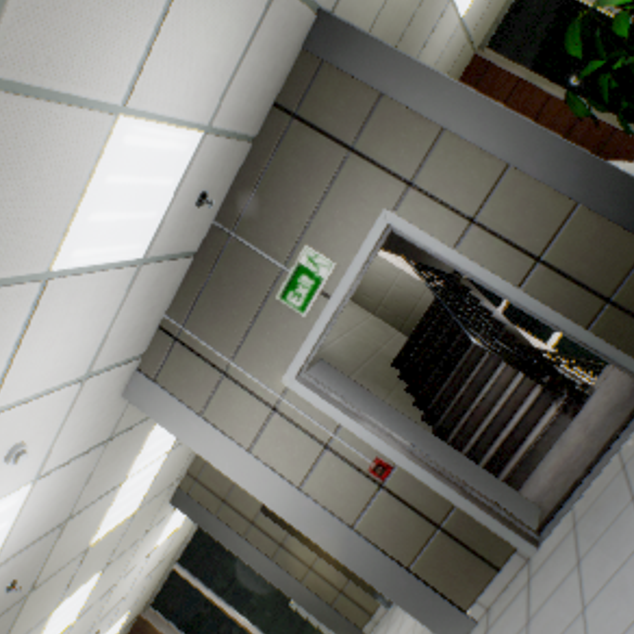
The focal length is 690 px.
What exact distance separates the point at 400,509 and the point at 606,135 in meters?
7.18

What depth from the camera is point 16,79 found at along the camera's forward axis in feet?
8.91

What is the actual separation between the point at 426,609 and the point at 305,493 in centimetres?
122

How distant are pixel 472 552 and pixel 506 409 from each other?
2344 mm

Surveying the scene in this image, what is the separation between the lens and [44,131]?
305cm

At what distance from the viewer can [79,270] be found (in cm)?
405

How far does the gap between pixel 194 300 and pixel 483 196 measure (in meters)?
2.34

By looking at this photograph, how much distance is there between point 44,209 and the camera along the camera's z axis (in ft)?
11.1

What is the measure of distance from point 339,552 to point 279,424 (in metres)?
1.09

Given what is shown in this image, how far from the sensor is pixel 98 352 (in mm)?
4953

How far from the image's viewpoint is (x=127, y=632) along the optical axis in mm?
13875

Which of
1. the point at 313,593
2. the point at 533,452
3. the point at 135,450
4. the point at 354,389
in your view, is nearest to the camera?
the point at 354,389

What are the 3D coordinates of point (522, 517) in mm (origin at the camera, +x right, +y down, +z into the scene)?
(1505, 1494, 5337)

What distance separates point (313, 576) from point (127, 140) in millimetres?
7447

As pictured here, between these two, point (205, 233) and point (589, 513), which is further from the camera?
point (205, 233)

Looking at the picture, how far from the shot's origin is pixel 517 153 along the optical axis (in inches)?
182

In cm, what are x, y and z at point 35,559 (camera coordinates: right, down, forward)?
(-265, 226, 635)

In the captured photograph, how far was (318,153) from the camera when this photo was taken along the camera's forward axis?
505cm

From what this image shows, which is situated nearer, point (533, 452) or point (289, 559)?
point (533, 452)

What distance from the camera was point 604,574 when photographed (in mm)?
3719

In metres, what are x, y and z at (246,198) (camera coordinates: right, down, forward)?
(-0.56, -0.91, 5.26)

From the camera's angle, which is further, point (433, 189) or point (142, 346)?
point (142, 346)

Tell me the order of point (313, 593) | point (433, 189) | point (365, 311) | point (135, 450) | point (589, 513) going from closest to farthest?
1. point (589, 513)
2. point (433, 189)
3. point (135, 450)
4. point (313, 593)
5. point (365, 311)
